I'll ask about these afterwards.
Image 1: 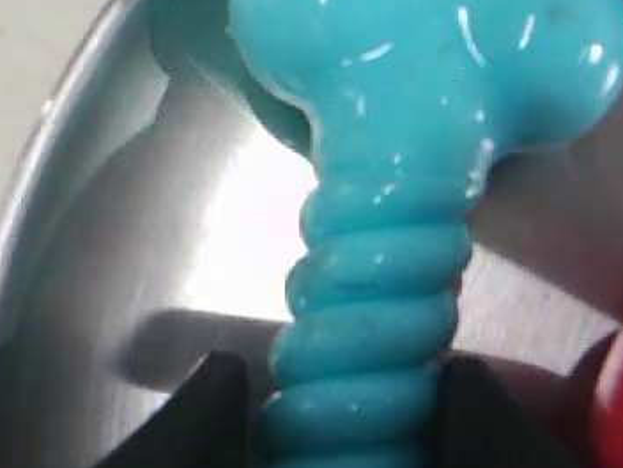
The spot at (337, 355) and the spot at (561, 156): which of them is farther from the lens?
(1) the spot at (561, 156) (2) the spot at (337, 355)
1

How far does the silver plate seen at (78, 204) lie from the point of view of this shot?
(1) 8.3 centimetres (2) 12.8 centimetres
2

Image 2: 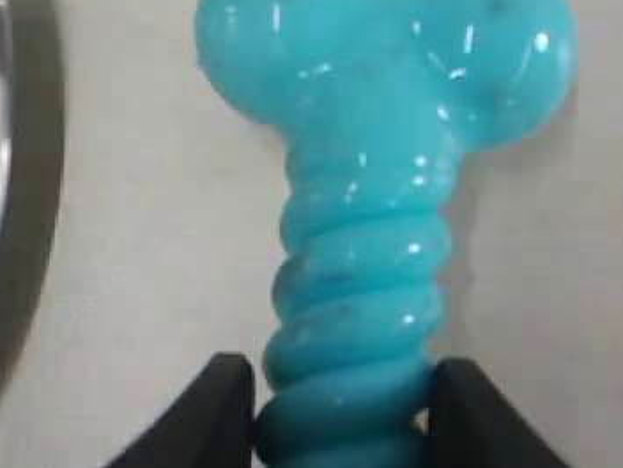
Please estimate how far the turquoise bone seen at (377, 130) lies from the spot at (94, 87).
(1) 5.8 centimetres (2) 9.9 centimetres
1

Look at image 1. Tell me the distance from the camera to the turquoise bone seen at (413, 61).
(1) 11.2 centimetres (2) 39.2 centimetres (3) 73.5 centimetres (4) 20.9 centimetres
1

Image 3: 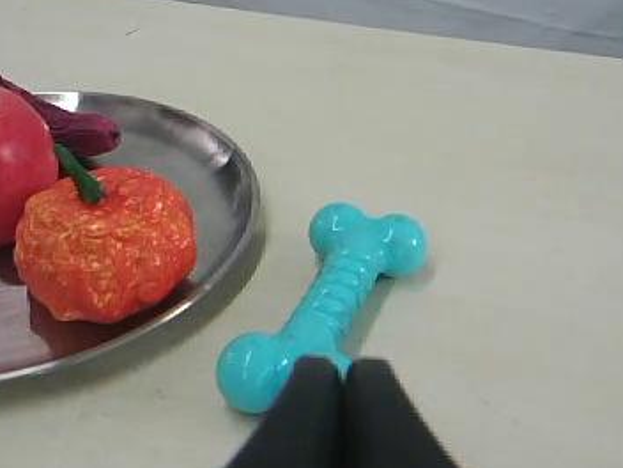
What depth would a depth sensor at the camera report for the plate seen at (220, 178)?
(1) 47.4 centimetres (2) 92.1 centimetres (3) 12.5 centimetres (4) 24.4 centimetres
1

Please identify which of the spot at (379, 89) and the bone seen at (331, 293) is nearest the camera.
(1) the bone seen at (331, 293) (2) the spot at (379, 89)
1

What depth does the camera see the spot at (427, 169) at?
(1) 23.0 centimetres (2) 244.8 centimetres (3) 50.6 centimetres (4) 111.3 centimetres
3

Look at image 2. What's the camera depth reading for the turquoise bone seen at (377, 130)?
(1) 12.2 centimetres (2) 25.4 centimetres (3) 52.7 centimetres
1

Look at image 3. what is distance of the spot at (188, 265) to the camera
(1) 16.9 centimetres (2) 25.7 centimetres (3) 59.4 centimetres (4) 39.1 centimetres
4

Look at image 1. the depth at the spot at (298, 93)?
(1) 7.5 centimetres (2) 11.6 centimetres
2

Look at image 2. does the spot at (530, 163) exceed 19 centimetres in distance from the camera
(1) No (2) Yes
1

